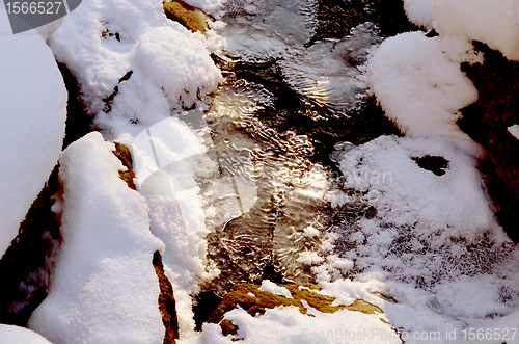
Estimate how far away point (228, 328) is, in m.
1.890
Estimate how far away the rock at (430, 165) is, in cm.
301.4
